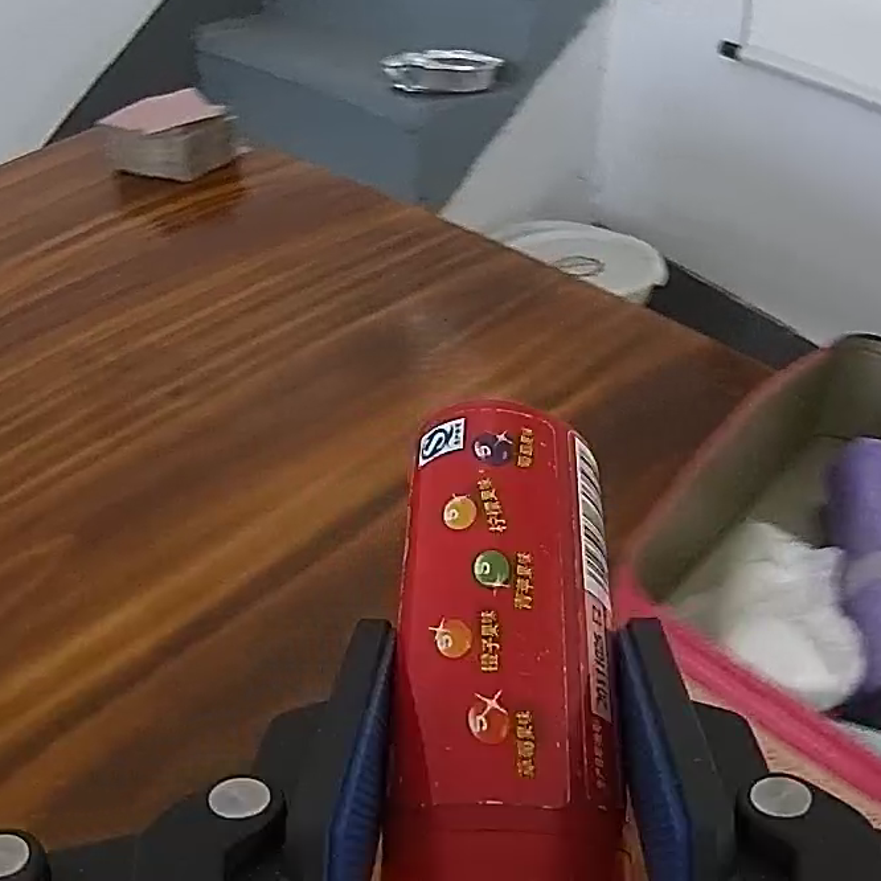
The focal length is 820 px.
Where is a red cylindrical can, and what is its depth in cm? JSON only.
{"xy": [502, 820], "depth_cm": 9.0}
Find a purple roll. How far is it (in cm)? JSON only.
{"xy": [877, 509], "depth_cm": 26.1}
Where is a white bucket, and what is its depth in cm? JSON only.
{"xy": [619, 265], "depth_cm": 135.0}
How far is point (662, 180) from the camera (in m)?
1.428
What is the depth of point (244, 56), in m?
1.586
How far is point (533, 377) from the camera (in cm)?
37.2
